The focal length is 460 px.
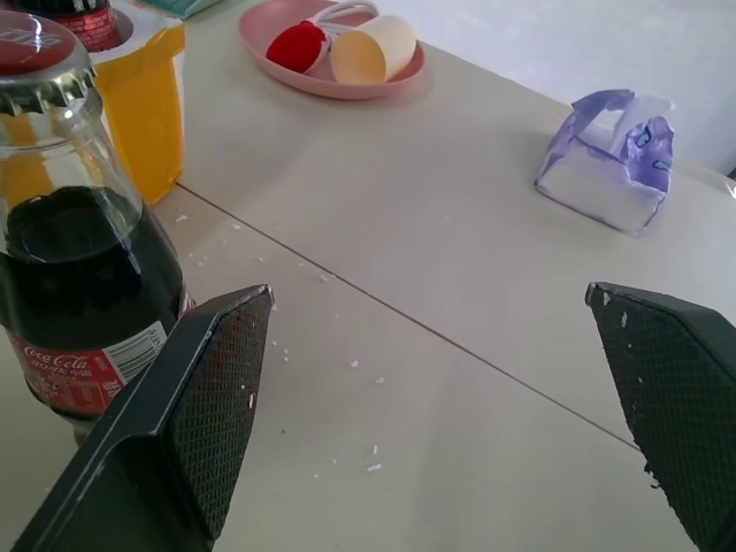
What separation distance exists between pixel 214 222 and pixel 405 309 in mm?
151

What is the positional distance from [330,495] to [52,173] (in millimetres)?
182

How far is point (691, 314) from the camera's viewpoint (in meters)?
0.07

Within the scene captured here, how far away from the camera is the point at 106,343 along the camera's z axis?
13.5cm

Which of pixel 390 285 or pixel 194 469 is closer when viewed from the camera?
pixel 194 469

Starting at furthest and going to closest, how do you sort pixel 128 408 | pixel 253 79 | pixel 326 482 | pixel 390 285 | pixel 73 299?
pixel 253 79 > pixel 390 285 > pixel 326 482 > pixel 73 299 > pixel 128 408

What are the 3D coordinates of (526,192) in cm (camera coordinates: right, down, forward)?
(15.8, -8.0, 43.6)

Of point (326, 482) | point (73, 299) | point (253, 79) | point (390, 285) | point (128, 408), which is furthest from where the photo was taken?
point (253, 79)

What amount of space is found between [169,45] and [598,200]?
36.4cm

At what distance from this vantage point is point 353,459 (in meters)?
0.23

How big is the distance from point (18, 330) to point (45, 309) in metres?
0.01

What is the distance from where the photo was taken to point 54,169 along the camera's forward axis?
0.380 feet

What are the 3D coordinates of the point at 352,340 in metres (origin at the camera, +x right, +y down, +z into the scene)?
(-0.006, 0.041, 0.285)

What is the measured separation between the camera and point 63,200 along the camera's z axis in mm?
120

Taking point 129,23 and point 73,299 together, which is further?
point 129,23

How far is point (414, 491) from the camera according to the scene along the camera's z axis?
0.23 meters

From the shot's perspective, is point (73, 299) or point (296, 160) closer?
point (73, 299)

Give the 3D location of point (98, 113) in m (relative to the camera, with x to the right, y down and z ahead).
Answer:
(-0.070, -0.043, 0.119)

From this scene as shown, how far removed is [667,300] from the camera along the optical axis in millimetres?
81

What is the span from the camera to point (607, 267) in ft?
1.27

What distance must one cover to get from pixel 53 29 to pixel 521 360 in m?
0.29

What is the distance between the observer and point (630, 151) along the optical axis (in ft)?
1.33
